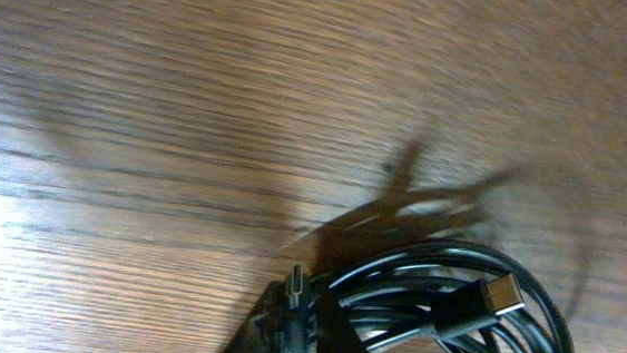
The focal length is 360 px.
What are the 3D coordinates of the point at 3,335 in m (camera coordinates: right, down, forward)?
(-0.095, 0.049, 0.108)

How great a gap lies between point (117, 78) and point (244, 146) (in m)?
0.03

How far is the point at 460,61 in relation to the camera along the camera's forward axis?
0.09 metres

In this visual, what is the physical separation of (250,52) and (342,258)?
0.217 feet

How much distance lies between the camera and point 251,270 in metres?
0.11

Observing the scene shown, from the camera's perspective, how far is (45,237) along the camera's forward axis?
0.321 ft

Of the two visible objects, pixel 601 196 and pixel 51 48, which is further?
pixel 601 196

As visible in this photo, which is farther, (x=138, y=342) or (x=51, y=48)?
(x=138, y=342)

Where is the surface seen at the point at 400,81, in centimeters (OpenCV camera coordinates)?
(2.2, -2.5, 9.4)

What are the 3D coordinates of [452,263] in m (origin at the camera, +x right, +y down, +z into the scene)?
(0.042, 0.026, 0.109)

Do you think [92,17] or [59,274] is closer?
[92,17]

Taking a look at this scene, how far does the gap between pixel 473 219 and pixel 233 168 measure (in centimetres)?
7.5

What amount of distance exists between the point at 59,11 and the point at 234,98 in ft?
0.14

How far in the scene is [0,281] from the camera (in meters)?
0.10

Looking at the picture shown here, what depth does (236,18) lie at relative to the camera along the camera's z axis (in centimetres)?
8.3

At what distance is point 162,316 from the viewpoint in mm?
113

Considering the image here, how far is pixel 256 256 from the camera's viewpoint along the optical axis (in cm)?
10.9

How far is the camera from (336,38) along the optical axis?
0.09 metres

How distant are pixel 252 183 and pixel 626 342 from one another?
163 mm

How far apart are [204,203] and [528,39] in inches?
3.80

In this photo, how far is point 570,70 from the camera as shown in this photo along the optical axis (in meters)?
0.10
